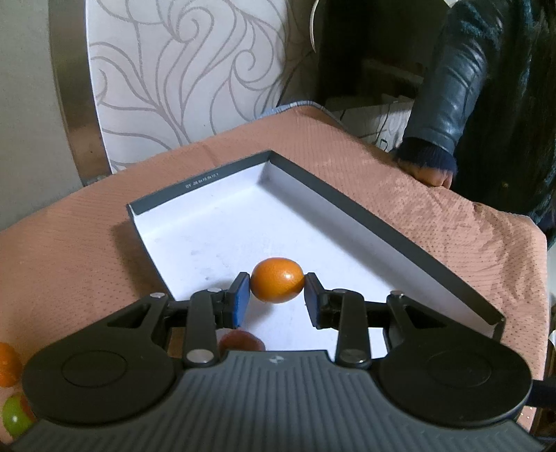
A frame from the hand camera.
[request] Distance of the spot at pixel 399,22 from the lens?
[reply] 50.8 cm
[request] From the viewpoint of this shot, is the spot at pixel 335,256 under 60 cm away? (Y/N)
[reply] Y
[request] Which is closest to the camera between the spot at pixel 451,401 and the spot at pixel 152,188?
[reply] The spot at pixel 451,401
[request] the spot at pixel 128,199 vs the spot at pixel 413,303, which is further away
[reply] The spot at pixel 128,199
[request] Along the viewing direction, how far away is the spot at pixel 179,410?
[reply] 4.0 cm
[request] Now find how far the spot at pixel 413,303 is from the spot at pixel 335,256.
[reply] 14.9 cm
